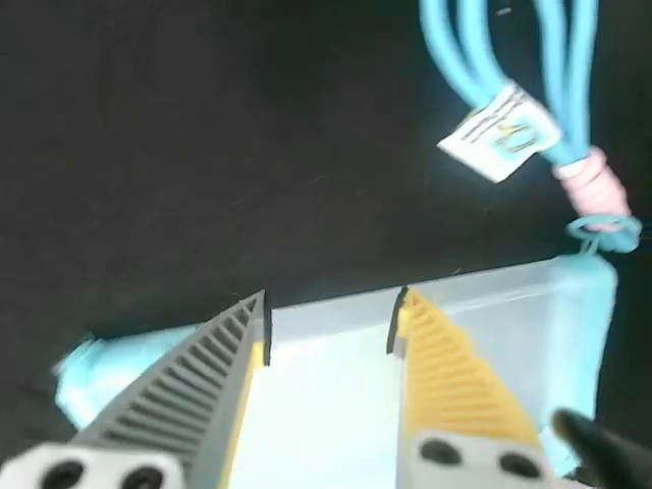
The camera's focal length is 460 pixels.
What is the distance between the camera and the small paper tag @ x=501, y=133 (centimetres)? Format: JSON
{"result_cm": 16.8}
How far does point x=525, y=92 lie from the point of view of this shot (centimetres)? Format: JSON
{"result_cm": 16.8}
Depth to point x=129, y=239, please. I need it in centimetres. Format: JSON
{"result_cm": 18.6}
